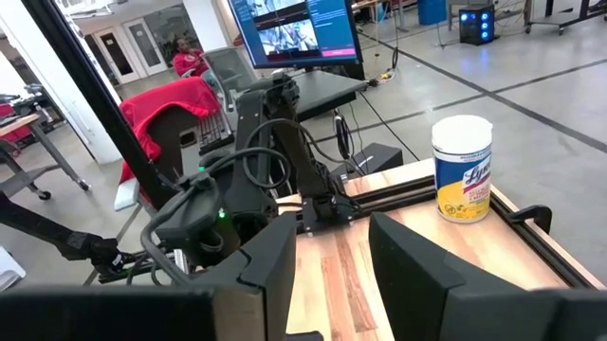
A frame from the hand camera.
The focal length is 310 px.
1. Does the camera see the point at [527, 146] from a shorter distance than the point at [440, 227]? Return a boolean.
False
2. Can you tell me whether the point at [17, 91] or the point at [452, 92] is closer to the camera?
The point at [452, 92].
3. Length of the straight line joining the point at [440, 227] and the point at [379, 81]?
12.8 feet.
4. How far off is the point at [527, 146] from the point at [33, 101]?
18.8 feet.
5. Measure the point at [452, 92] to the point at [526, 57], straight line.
3.7 feet.
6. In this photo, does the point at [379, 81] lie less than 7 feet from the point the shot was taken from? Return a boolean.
False
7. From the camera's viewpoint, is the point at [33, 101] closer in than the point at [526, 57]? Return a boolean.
False
